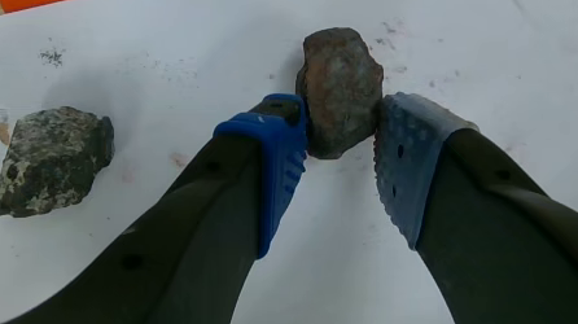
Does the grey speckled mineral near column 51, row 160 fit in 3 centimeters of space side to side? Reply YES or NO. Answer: YES
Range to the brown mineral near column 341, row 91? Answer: 12.8 centimeters
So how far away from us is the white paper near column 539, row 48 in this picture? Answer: 13.1 centimeters
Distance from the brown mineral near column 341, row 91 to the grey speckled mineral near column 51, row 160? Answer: 6.8 centimeters
